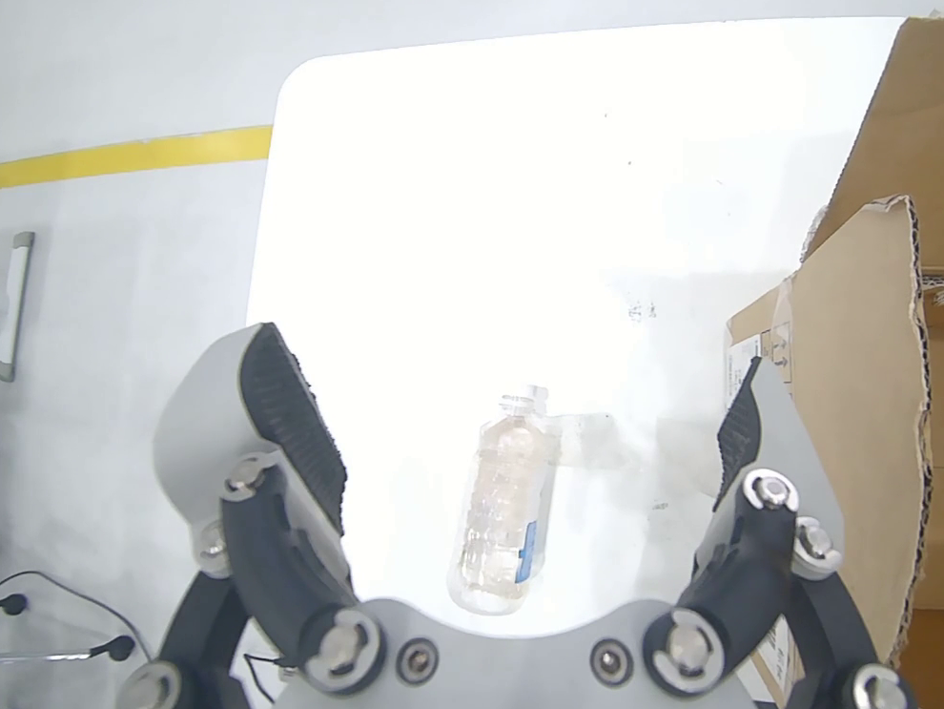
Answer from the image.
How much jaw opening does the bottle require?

66 mm

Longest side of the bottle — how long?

210 mm

